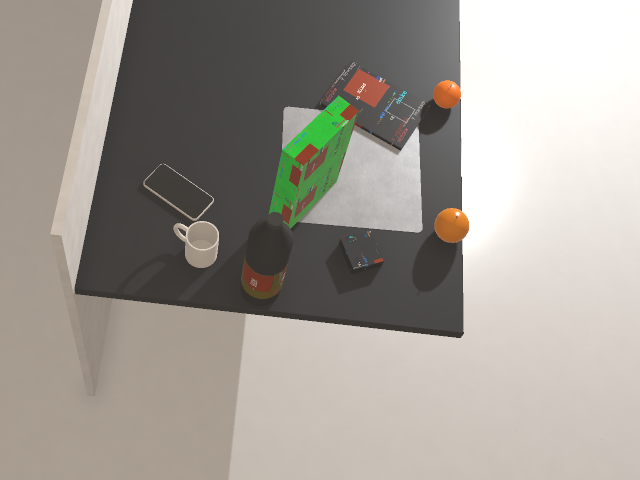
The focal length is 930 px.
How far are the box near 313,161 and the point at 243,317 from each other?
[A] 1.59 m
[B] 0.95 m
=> B
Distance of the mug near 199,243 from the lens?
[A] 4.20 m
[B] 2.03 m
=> B
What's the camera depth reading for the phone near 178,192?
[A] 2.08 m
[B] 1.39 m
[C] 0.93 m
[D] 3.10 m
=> A
